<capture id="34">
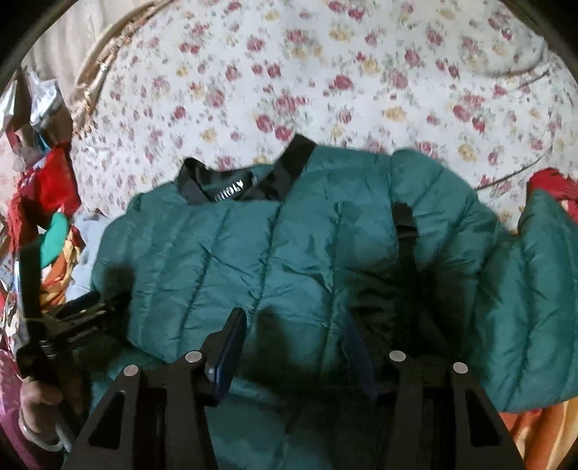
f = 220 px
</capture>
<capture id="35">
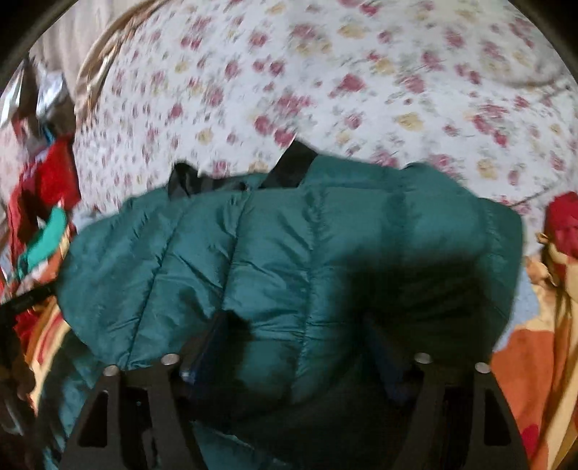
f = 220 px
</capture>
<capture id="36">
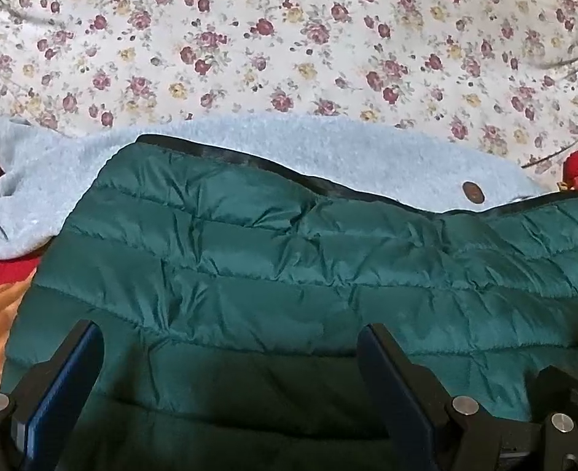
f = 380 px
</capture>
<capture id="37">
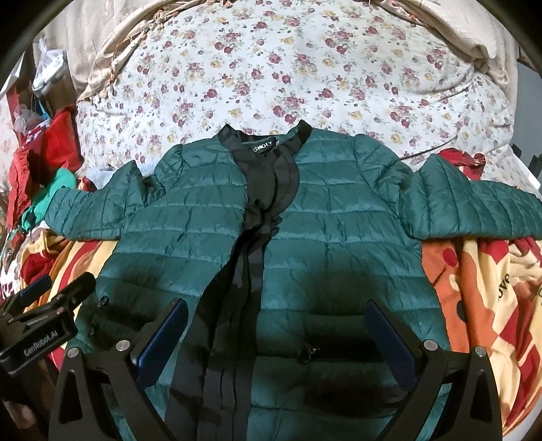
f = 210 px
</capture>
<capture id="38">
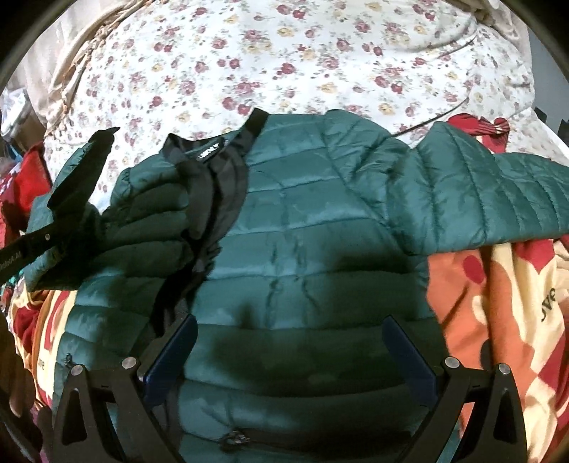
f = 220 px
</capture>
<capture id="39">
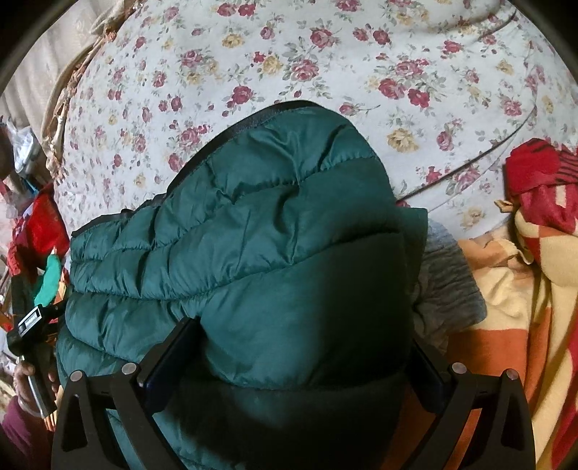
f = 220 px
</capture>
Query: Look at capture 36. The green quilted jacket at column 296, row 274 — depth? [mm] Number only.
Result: 194
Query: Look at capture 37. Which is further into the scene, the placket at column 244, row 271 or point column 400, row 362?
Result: placket at column 244, row 271
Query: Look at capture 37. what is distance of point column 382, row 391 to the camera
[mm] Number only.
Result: 124
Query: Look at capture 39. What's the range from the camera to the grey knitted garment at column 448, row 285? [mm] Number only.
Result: 117
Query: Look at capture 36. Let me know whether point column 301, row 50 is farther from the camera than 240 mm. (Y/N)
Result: Y
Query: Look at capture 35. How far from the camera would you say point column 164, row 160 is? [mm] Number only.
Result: 292
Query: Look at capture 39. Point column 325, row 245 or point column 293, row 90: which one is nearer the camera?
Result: point column 325, row 245
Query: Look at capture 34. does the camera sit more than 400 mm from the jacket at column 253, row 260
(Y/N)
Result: N
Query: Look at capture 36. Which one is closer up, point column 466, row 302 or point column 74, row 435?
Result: point column 74, row 435
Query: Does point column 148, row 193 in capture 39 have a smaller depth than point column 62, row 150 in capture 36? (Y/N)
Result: Y
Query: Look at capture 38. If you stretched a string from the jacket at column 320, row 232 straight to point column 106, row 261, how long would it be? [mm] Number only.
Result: 291
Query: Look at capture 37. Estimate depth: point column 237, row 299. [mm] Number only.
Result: 199
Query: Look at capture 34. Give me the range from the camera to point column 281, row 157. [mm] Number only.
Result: 212
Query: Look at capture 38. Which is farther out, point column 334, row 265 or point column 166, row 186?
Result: point column 166, row 186
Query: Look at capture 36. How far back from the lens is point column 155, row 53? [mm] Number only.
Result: 468
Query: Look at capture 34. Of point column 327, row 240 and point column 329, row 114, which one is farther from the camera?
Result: point column 329, row 114
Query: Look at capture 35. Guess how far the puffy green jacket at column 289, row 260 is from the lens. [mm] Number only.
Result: 122
